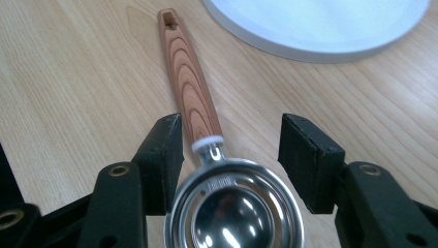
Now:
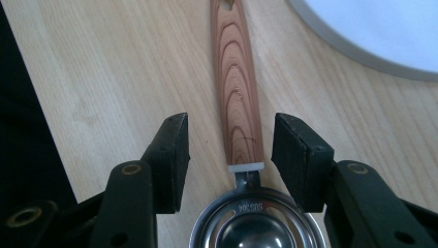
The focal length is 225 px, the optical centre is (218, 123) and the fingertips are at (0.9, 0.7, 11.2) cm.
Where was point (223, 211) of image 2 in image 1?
[193, 193]
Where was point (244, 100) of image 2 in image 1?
[196, 89]
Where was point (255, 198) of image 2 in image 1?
[222, 173]
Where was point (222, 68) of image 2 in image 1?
[174, 70]
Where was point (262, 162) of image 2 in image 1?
[221, 136]
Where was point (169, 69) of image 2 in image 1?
[129, 84]
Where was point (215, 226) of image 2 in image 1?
[188, 211]
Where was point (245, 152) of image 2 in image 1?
[204, 128]
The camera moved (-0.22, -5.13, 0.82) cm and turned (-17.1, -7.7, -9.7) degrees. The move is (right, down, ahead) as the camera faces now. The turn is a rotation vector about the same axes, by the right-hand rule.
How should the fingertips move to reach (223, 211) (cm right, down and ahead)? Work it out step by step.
In image 1: (193, 193)
Lens distortion: small
With the camera's turn undone = (193, 193) rotated by (17.1, 7.7, 9.7) degrees = (219, 121)
Parallax in y = 121 - 211 = -90 px
Pixels from centre = 121 - 123 = -2 px
Depth = (focal length · move down - pixels from centre · move ahead) / parallax = (225 · (-5.13) - (-2) · 0.82) / (-90) = (-1154.25 - (-1.64)) / (-90) = -1152.61 / (-90) = 12.8 cm
Right of the camera = (x - centre x) · depth / focal length = (223 - 218) · 12.8 / 225 = 0.3 cm
Down from the camera = (y - centre y) · depth / focal length = (211 - 123) · 12.8 / 225 = 5.0 cm
Offset = (right, down, depth) - fingertips = (0.3, 5.0, 12.8) - (0.9, 0.7, 11.2) = (-0.6, 4.3, 1.6) cm
Between the fingers? no
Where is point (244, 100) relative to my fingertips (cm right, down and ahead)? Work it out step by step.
In image 1: (196, 89)
Lens distortion: small
With the camera's turn undone = (196, 89) rotated by (17.1, 7.7, 9.7) degrees = (238, 14)
Parallax in y = 14 - 100 = -86 px
Pixels from centre = 14 - 123 = -109 px
Depth = (focal length · move down - pixels from centre · move ahead) / parallax = (225 · (-5.13) - (-109) · 0.82) / (-86) = (-1154.25 - (-89.38)) / (-86) = -1064.87 / (-86) = 12.4 cm
Right of the camera = (x - centre x) · depth / focal length = (244 - 218) · 12.4 / 225 = 1.4 cm
Down from the camera = (y - centre y) · depth / focal length = (100 - 123) · 12.4 / 225 = -1.3 cm
Offset = (right, down, depth) - fingertips = (1.4, -1.3, 12.4) - (0.9, 0.7, 11.2) = (0.5, -2.0, 1.2) cm
Between the fingers? no
